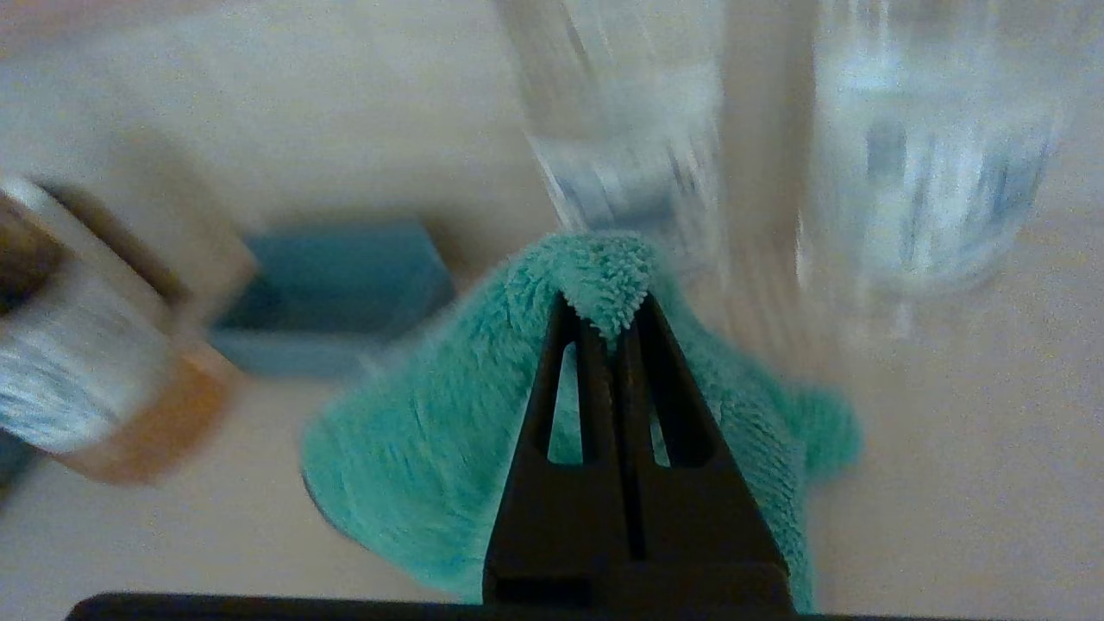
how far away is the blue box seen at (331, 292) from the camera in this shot The estimated depth of the blue box seen at (331, 292) from the camera is 0.280 m.
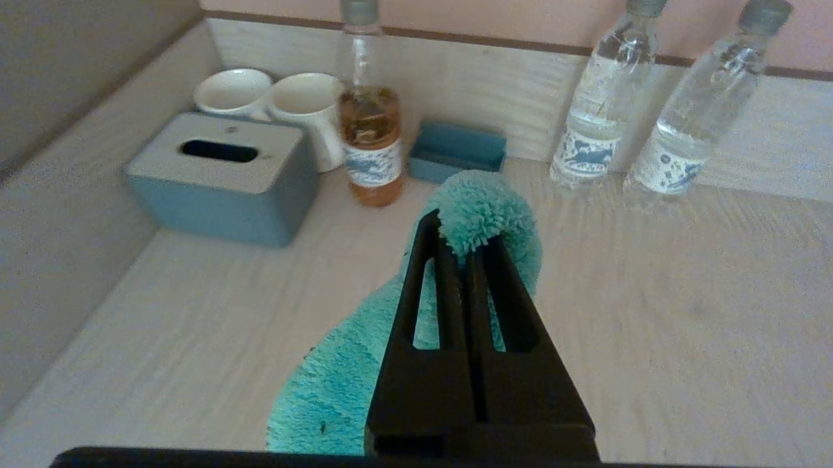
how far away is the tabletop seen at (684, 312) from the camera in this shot The estimated depth of the tabletop seen at (684, 312) from the camera is 0.414 m.
